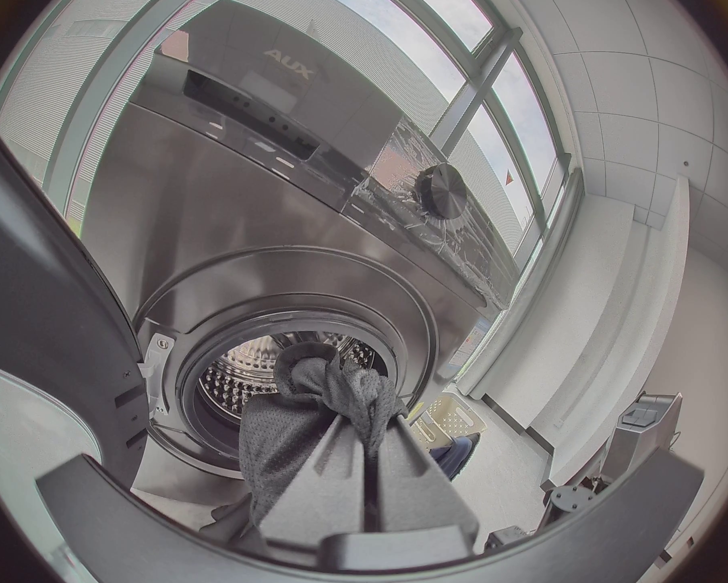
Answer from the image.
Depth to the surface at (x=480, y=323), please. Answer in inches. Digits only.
14.0
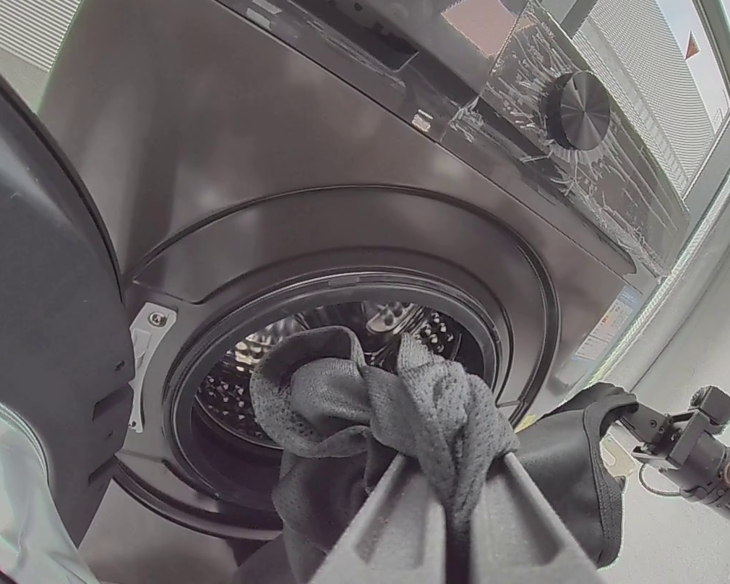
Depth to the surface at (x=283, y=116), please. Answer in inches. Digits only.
7.6
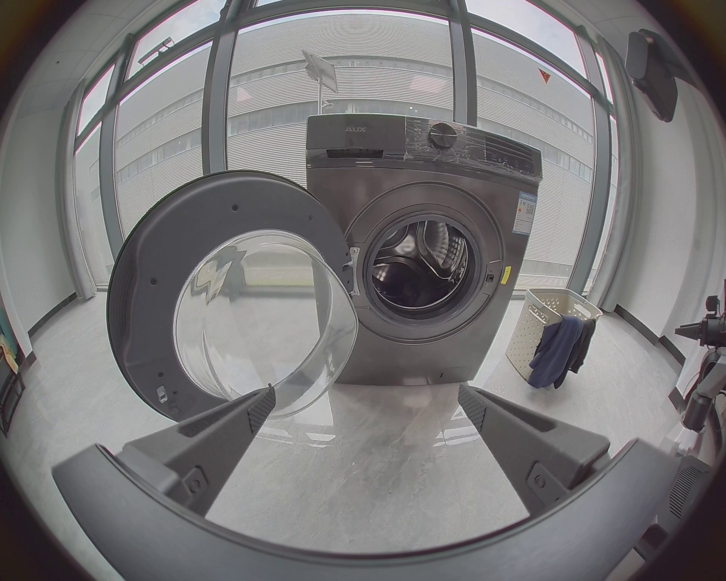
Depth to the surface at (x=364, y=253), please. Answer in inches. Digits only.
18.8
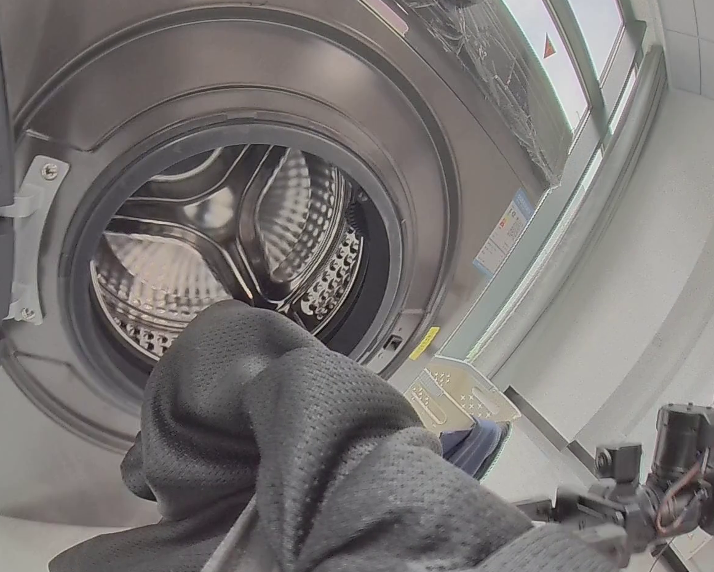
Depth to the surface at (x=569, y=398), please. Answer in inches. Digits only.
77.5
